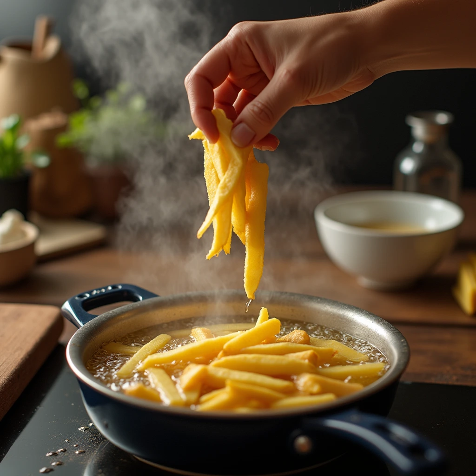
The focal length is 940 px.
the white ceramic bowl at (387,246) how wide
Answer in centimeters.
13.9 centimeters
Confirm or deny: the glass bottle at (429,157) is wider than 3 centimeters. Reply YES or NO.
YES
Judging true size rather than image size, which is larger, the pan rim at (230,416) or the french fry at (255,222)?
The pan rim
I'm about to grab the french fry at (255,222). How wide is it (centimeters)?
1.3 centimeters
